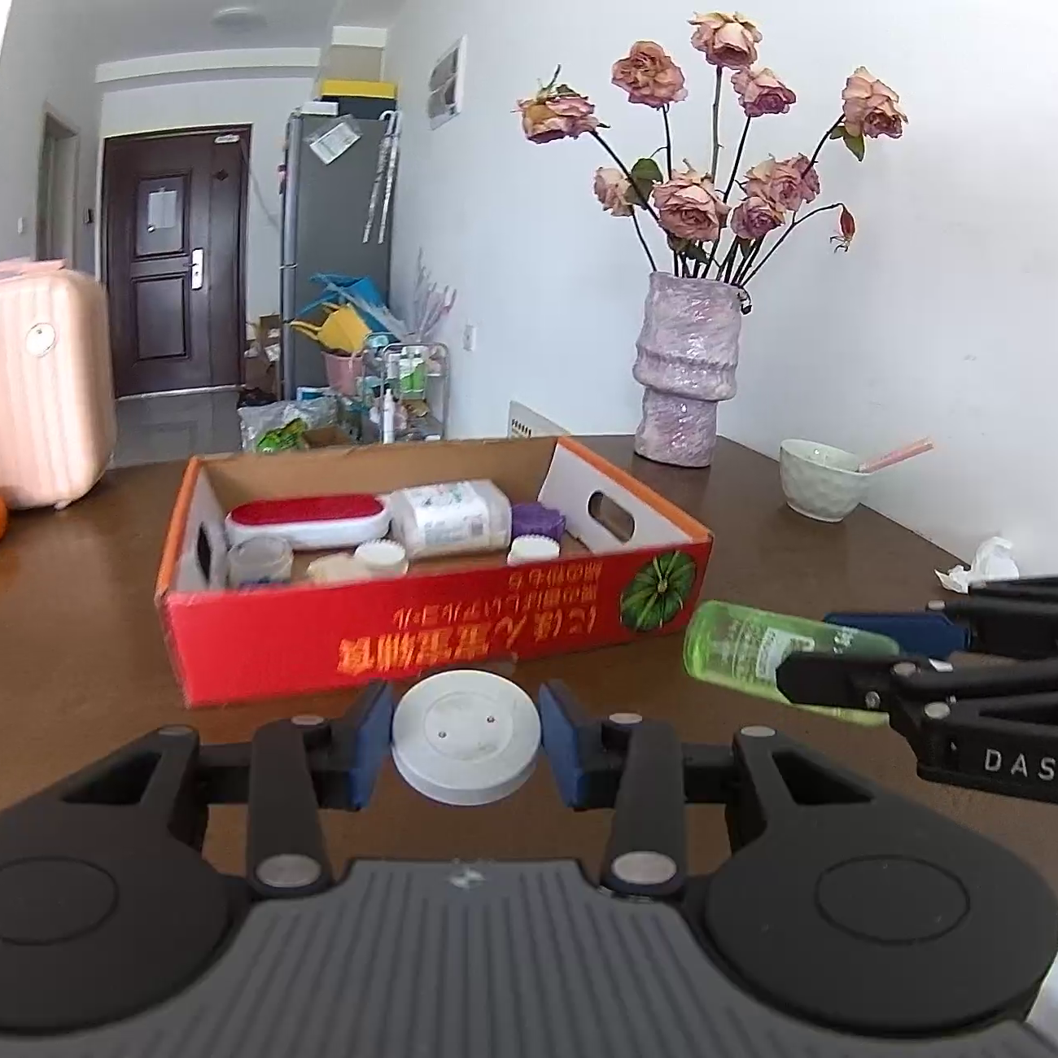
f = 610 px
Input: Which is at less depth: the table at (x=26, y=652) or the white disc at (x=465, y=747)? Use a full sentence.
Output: The table at (x=26, y=652) and the white disc at (x=465, y=747) differ in depth, and the closer of them is the white disc.
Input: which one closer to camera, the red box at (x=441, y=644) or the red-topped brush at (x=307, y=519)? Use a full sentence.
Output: In the depth comparison of the red box at (x=441, y=644) and the red-topped brush at (x=307, y=519), the closer one is the red box.
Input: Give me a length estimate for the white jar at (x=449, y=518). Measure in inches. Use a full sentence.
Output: Tip to tip, the white jar at (x=449, y=518) measures about 3.6 in.
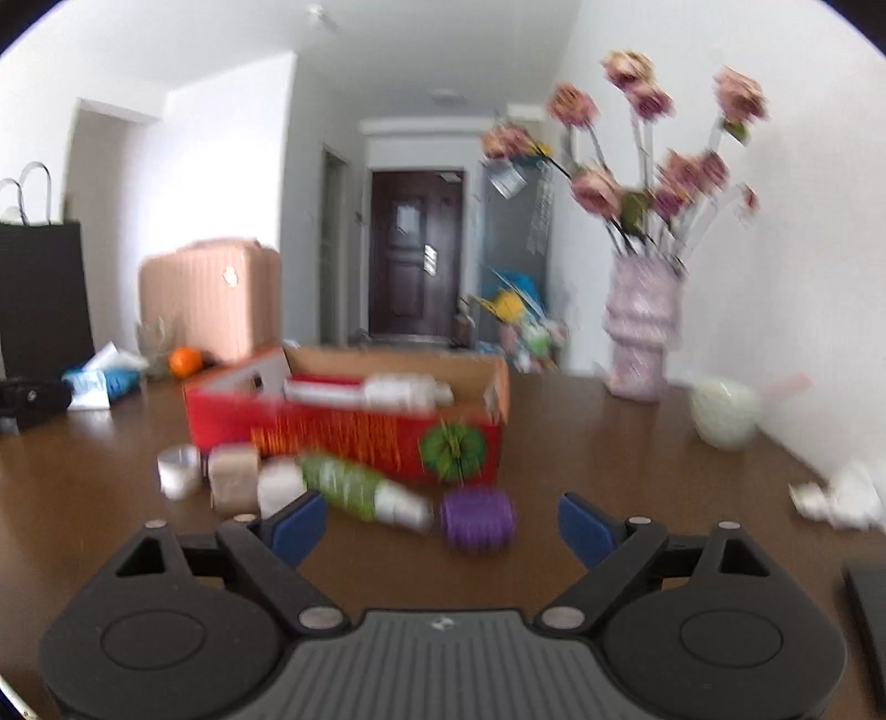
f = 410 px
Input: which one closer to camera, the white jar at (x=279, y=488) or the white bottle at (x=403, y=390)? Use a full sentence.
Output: In the depth comparison of the white jar at (x=279, y=488) and the white bottle at (x=403, y=390), the closer one is the white jar.
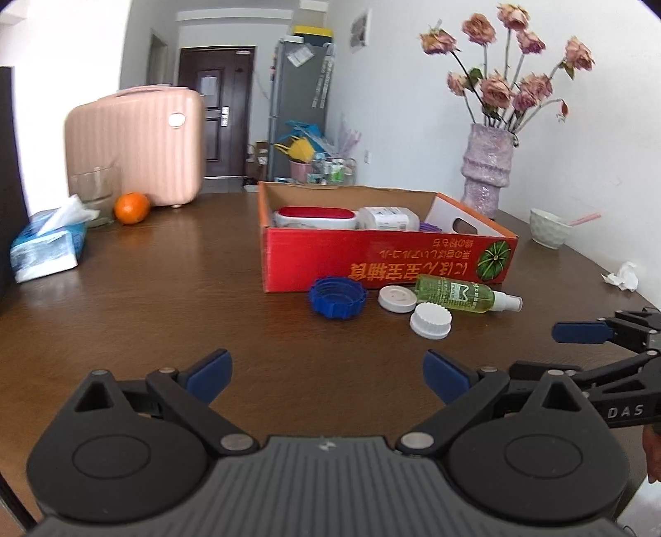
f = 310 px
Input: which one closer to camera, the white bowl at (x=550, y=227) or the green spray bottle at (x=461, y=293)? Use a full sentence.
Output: In the depth comparison of the white bowl at (x=550, y=227) and the green spray bottle at (x=461, y=293), the closer one is the green spray bottle.
